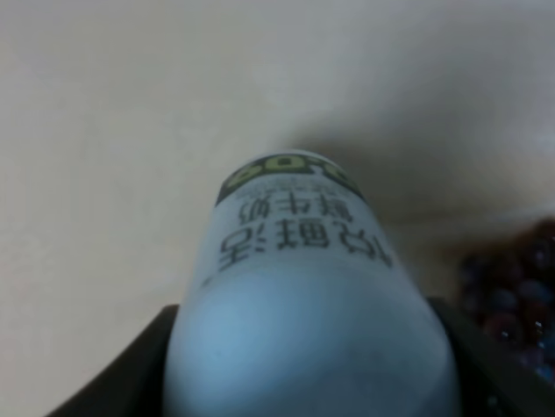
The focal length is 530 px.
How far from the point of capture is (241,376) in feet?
0.248

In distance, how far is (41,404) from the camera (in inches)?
11.06

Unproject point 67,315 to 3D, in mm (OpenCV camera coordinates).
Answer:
(-107, 54, 274)

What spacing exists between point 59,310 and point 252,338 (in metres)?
0.225

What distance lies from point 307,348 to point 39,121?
8.64 inches

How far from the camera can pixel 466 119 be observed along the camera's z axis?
29.4 centimetres

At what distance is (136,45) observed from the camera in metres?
0.254

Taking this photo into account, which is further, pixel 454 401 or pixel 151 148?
pixel 151 148

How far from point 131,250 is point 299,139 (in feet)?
0.341

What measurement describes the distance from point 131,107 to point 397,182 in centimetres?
14.3

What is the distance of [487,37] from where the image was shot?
0.936ft

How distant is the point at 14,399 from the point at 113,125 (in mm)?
150

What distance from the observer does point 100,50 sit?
251 millimetres

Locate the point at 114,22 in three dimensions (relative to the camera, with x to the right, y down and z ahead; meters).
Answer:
(-0.076, -0.086, 0.250)

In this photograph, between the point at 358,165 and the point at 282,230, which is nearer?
the point at 282,230

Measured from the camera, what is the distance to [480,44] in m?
0.286

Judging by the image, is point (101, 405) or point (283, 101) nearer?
point (101, 405)

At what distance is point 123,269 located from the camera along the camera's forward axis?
275 millimetres

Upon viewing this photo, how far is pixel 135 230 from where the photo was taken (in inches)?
10.72

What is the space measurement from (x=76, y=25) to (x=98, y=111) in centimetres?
3.9

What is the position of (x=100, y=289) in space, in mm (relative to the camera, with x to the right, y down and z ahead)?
(-91, 41, 274)
